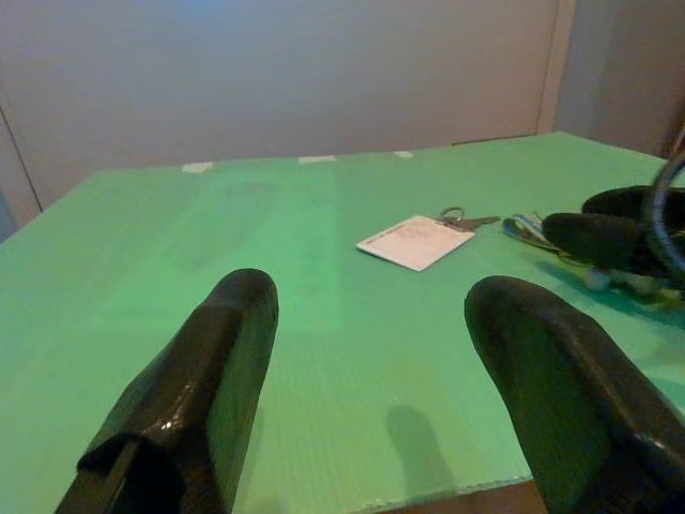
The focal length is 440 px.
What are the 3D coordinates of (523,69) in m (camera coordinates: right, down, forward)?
(0.318, -0.343, 0.781)

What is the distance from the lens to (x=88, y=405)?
0.563ft

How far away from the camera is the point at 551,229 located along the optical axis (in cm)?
25.9

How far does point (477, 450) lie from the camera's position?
149mm

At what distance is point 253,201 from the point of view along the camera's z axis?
39.2cm

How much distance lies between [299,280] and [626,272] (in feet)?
0.576

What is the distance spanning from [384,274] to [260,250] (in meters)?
0.091

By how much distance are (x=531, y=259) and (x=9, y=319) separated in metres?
0.299

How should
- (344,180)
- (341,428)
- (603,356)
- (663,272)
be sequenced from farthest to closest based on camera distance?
(344,180) > (663,272) > (341,428) > (603,356)

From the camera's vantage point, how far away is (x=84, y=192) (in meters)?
0.448

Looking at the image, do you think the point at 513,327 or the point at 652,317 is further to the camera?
the point at 652,317

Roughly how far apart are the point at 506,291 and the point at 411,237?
0.219 m

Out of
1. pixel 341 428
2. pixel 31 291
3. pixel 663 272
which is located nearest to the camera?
pixel 341 428

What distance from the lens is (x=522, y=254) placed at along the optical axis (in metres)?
0.278

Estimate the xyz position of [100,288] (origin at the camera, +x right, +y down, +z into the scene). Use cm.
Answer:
(-14.7, 1.7, 25.8)

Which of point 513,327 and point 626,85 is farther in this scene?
point 626,85

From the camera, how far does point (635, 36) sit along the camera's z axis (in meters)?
0.813

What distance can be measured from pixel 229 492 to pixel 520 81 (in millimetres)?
870

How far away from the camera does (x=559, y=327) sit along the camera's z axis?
0.072 m

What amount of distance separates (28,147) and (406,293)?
606mm

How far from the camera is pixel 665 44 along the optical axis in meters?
0.836

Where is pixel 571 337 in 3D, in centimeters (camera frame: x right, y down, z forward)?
(3.6, 1.3, 6.9)

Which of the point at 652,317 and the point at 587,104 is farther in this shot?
the point at 587,104
